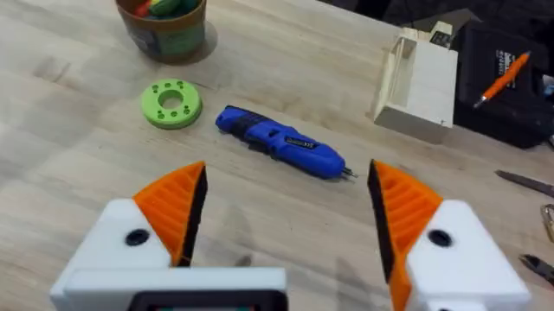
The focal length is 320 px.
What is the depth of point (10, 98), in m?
0.485
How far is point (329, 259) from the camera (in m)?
0.430
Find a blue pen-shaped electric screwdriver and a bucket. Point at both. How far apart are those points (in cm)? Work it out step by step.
Blue pen-shaped electric screwdriver: pixel (272, 137), depth ~ 46.4 cm
Bucket: pixel (168, 39), depth ~ 49.6 cm
Gap in the image plane ~ 22.6 cm
Depth gap = 49.6 - 46.4 = 3.2 cm
Distance = sqrt(gap in the image plane**2 + depth gap**2) = sqrt(22.6**2 + 3.2**2) = 22.8 cm
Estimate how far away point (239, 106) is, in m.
0.530
